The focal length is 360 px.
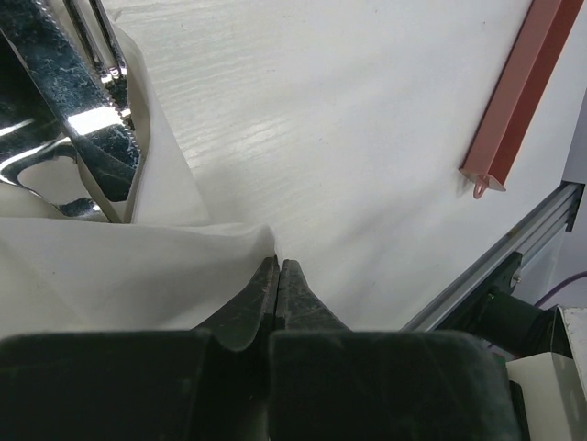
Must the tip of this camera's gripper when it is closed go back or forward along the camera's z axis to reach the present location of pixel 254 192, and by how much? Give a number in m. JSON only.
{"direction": "forward", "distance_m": 0.025}

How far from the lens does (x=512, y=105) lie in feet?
0.925

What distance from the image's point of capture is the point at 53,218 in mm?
121

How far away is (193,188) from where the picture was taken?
15.1cm

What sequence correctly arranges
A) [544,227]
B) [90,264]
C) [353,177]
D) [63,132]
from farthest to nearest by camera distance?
[544,227]
[353,177]
[90,264]
[63,132]

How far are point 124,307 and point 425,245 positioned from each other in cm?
24.5

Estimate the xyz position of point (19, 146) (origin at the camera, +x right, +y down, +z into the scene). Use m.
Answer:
(-0.082, -0.024, 0.106)

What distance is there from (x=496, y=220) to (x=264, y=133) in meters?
0.338

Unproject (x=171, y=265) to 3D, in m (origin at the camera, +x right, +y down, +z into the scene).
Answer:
(-0.053, 0.017, 0.152)

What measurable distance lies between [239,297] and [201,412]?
0.060m

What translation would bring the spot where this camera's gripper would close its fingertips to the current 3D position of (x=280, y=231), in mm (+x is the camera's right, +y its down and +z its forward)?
(-3, -13, 44)

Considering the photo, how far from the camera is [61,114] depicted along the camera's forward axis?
0.106 metres

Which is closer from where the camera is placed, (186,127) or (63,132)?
(63,132)

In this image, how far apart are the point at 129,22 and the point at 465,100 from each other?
241mm

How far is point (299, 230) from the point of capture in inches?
8.01

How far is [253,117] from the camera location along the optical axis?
160 mm

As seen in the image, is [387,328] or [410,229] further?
[387,328]

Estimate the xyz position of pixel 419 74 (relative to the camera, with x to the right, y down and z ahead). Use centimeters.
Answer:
(7.8, -9.5, 22.5)

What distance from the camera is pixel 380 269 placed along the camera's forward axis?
0.274 meters

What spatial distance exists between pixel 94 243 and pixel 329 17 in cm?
14.3

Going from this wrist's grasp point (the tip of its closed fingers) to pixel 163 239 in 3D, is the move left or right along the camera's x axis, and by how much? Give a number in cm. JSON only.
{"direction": "left", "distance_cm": 4.8}

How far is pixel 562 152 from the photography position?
477 millimetres

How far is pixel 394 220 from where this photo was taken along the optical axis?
10.39 inches

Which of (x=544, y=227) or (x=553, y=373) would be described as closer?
(x=553, y=373)

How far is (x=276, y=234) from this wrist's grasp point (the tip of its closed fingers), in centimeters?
4.4

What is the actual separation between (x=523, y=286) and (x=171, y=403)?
653mm

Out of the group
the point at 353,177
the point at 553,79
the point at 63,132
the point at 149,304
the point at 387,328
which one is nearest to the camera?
the point at 63,132
